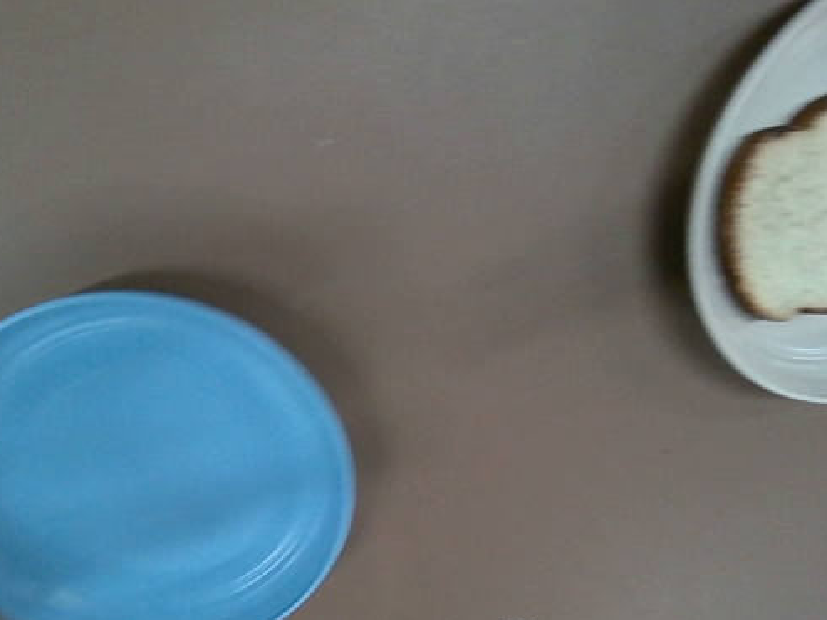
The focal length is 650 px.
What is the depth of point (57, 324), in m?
0.280
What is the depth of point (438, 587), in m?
0.373
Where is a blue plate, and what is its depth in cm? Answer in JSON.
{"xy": [133, 470], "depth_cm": 31.7}
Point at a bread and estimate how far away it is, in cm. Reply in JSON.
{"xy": [804, 206], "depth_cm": 29.1}
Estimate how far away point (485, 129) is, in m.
0.281
